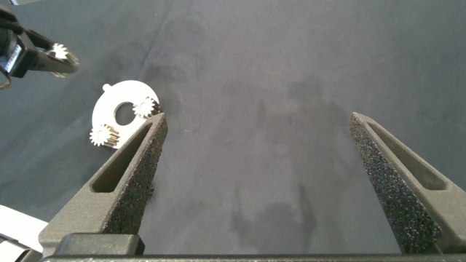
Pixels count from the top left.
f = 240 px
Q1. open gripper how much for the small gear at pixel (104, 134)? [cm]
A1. About 5.0cm, judging by the image.

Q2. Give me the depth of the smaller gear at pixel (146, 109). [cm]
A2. That's 42.9cm.

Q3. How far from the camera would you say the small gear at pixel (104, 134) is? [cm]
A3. That's 42.0cm.

